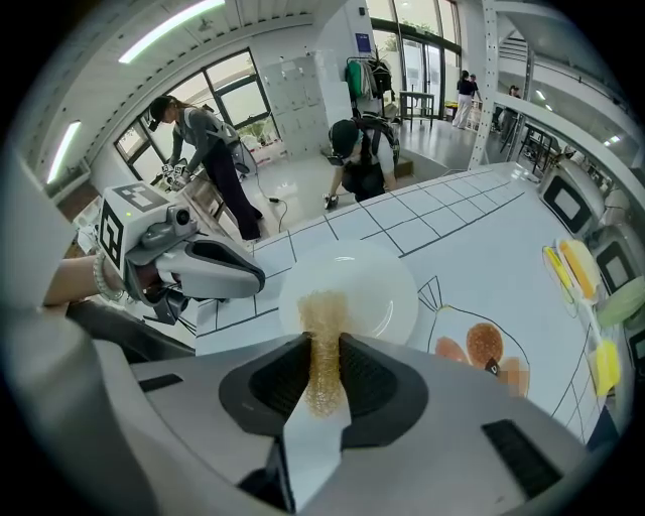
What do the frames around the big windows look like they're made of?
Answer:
They look like dark painted metal.
distance camera the plate at pixel [353, 286]
A rough figure will do. Say it as you would aloud.
Answer:
seventeen centimetres
Looking at this photo, is the point at [218, 199] or the point at [356, 317] farther from where the picture was taken?
Answer:
the point at [218, 199]
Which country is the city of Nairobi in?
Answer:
Kenya
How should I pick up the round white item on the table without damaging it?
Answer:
Grip it gently by the rim and keep it level as you lift, in case it's breakable.
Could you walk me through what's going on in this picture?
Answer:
A gripper is holding a brush with pale bristles over a white surface marked with black grid lines. A round white item, some cleaning tools and another hand-held device are close by. Farther back, people are busy in a bright room with large windows.
Guess how far the point at [294, 123] is from the lens. A rough figure will do. Say it as you would aloud.
Answer:
two hundred sixteen centimetres
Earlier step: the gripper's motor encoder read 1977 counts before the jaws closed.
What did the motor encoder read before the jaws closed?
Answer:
It read 1977 counts.
camera to the point at [285, 355] distance pls
A rough figure will do. Say it as you would aloud.
Answer:
seven centimetres
